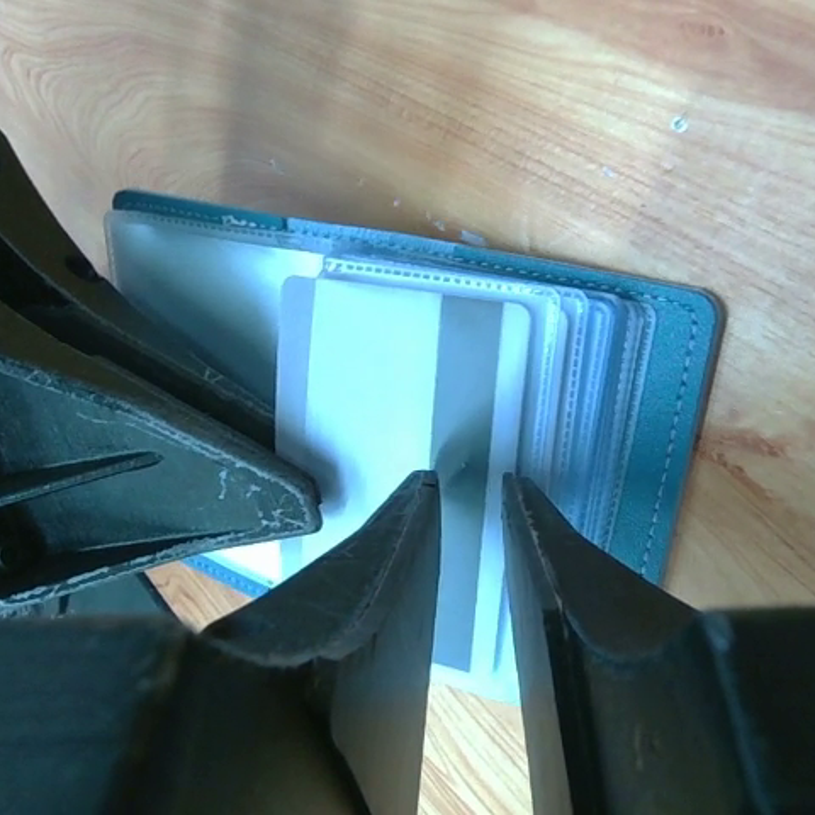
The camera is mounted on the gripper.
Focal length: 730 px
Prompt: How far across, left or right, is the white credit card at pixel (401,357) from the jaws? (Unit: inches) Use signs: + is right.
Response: -0.4

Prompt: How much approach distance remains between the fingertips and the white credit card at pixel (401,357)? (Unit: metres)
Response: 0.023

